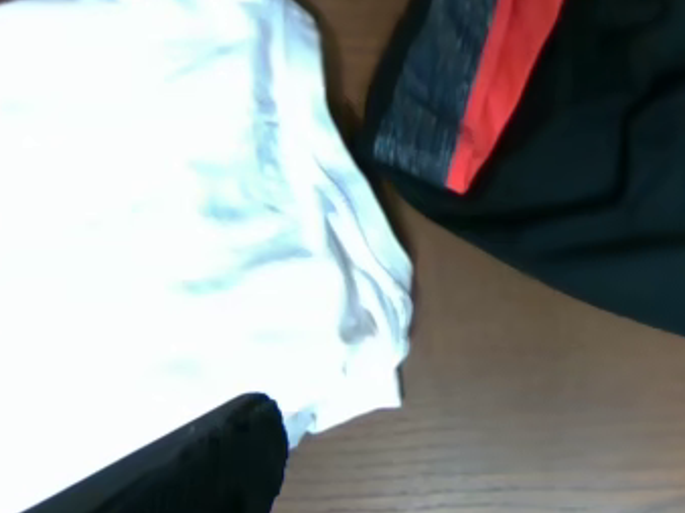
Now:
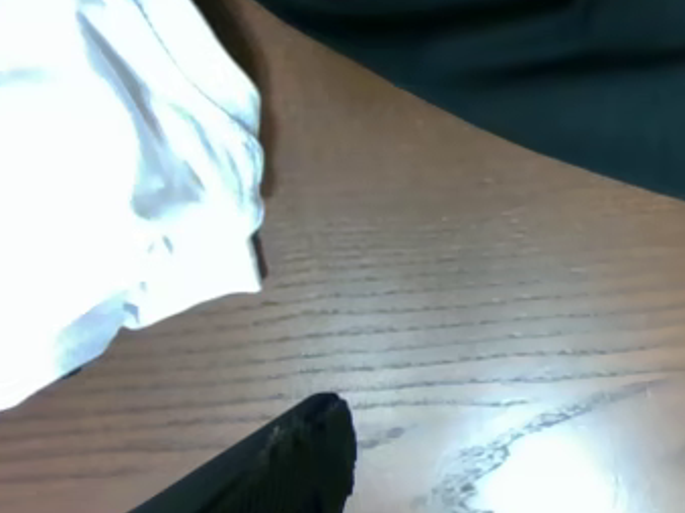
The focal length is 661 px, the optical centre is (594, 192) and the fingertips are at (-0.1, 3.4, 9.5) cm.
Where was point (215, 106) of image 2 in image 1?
[388, 274]
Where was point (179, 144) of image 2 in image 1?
[365, 298]
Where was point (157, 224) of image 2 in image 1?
[349, 348]
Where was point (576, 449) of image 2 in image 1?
out of view
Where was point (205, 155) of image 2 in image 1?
[379, 305]
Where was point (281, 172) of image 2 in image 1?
[420, 322]
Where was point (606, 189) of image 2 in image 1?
[651, 336]
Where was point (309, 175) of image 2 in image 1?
[438, 325]
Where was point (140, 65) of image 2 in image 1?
[350, 248]
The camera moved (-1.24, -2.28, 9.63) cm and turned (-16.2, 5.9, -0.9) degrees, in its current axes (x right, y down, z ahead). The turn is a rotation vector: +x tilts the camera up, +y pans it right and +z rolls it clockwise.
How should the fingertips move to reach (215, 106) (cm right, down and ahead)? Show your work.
Match in image 1: (388, 274)
Lens distortion: small
With the camera's turn undone = (388, 274) rotated by (16.2, -5.9, 0.9) degrees = (309, 81)
Disparity in x = 309 - 215 = 94 px
Pixels from centre = 309 - 594 = -285 px
Depth = (focal length · move right - pixels from centre · move ahead) / disparity = (661 · (-1.24) - (-285) · 9.63) / 94 = (-819.64 - (-2744.55)) / 94 = 1924.91 / 94 = 20.5 cm
Right of the camera = (x - centre x) · depth / focal length = (215 - 594) · 20.5 / 661 = -11.8 cm
Down from the camera = (y - centre y) · depth / focal length = (106 - 192) · 20.5 / 661 = -2.7 cm
From the fingertips = (right, down, depth) - fingertips = (-11.8, -2.7, 20.5) - (-0.1, 3.4, 9.5) = (-11.7, -6.1, 11.0) cm
Between the fingers? no
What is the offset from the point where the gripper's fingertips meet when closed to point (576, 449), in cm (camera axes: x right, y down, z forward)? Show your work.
Match in image 1: out of view, so can't triangulate
Depth by eye ≈ 27.1 cm
Right of the camera = (x - centre x) · depth / focal length = (576 - 594) · 27.1 / 661 = -0.7 cm
Down from the camera = (y - centre y) · depth / focal length = (449 - 192) · 27.1 / 661 = 10.5 cm
From the fingertips = (right, down, depth) - fingertips = (-0.7, 10.5, 27.1) - (-0.1, 3.4, 9.5) = (-0.6, 7.1, 17.6) cm
Between the fingers? no
